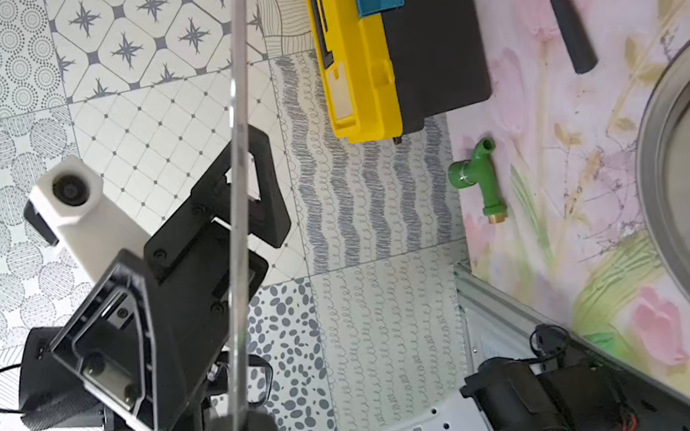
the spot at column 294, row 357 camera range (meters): 0.822
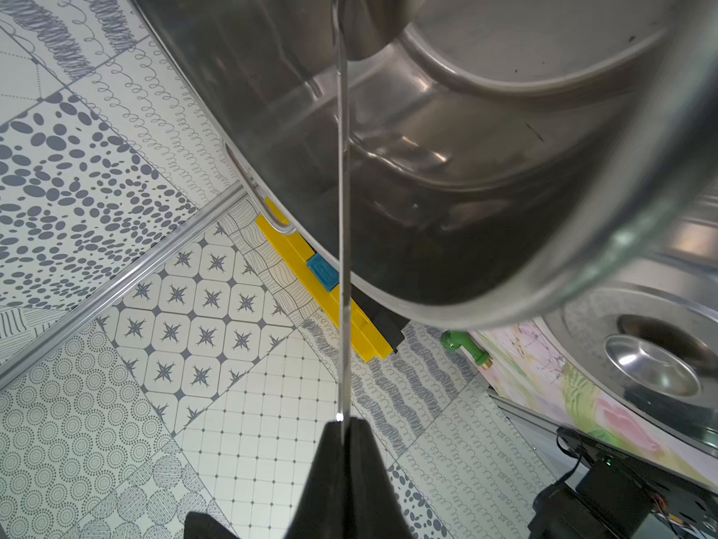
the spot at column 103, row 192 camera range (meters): 0.468
